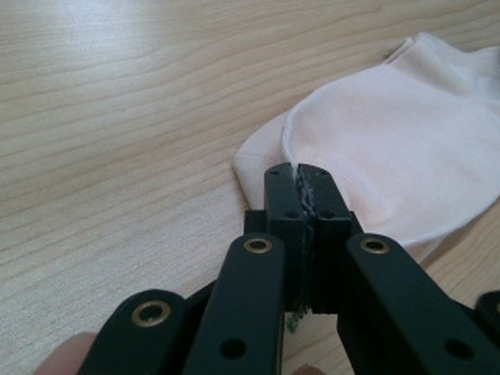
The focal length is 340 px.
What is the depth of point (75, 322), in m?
0.092
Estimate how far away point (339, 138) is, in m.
0.144
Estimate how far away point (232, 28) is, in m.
0.176
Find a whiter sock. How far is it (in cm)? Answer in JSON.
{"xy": [422, 132], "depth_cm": 16.3}
